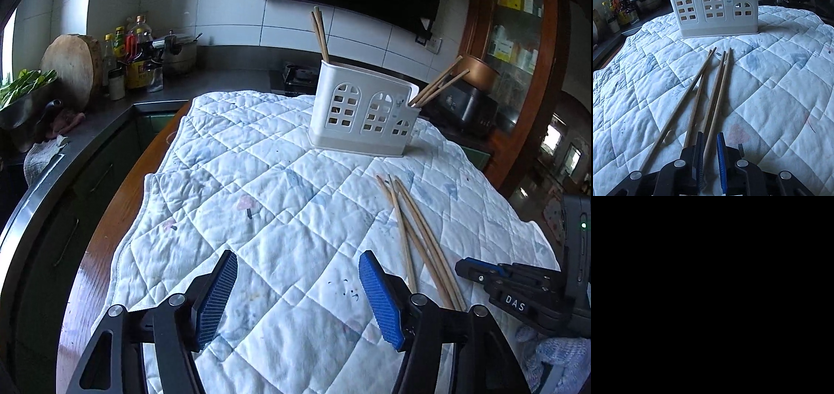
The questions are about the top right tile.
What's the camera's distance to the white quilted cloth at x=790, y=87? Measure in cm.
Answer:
In this image, the depth of the white quilted cloth at x=790, y=87 is roughly 18.1cm.
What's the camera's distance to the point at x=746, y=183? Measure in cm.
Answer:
In this image, the depth of the point at x=746, y=183 is roughly 6.2cm.
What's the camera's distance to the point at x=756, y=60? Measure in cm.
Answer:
In this image, the depth of the point at x=756, y=60 is roughly 22.7cm.
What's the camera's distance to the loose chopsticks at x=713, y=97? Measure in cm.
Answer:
In this image, the depth of the loose chopsticks at x=713, y=97 is roughly 18.2cm.
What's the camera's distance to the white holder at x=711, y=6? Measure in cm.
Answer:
In this image, the depth of the white holder at x=711, y=6 is roughly 25.1cm.
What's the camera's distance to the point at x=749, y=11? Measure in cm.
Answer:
In this image, the depth of the point at x=749, y=11 is roughly 25.5cm.
